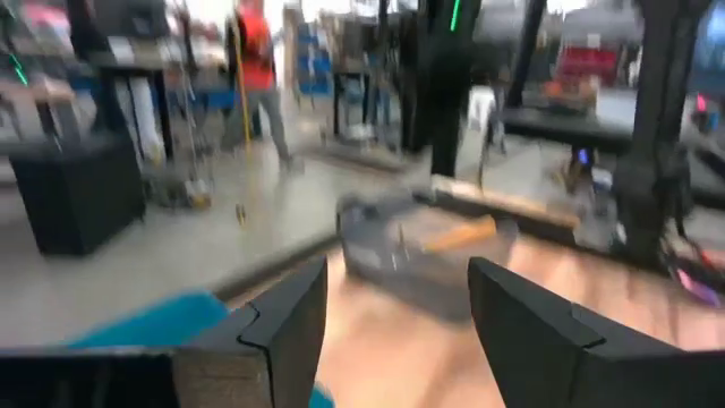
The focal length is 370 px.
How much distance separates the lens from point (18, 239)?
6.895ft

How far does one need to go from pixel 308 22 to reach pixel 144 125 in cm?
306.9

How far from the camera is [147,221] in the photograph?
244.6cm

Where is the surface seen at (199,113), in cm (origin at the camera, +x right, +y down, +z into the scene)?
(-159.4, -89.7, 351.0)

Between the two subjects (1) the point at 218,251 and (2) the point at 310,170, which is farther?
(2) the point at 310,170

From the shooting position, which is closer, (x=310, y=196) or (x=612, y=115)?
(x=612, y=115)

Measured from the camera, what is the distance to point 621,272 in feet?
1.71

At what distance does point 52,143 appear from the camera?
1966 millimetres

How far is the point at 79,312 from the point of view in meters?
1.59

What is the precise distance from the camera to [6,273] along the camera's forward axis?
180.7 cm

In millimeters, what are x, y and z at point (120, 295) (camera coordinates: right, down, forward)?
(-1154, 414, 1711)

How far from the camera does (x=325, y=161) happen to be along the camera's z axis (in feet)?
13.34

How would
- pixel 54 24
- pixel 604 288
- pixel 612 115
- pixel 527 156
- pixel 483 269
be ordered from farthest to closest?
1. pixel 527 156
2. pixel 54 24
3. pixel 612 115
4. pixel 604 288
5. pixel 483 269

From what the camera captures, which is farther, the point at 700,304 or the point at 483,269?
the point at 700,304

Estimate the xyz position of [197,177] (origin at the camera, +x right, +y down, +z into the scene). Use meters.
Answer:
(-1.443, -0.257, 3.139)

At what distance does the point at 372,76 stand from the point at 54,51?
9.604 feet

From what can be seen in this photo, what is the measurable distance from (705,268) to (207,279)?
191.2 centimetres

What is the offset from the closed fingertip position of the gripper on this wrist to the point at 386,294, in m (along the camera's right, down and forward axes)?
(0.015, 0.085, 0.331)

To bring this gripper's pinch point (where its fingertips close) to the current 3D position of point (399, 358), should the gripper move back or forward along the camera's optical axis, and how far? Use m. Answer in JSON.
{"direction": "forward", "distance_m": 0.238}

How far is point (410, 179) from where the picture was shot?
11.851ft

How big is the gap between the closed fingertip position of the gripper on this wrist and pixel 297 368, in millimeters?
45

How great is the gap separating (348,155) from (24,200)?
2.94m

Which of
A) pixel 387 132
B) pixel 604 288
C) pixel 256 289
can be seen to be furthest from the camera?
pixel 387 132

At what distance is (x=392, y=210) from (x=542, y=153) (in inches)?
182.11

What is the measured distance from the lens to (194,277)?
1890mm

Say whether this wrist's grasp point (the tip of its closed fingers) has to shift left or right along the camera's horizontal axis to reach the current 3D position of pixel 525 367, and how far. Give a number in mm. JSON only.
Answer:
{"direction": "right", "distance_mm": 23}

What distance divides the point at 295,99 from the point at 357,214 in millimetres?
5770
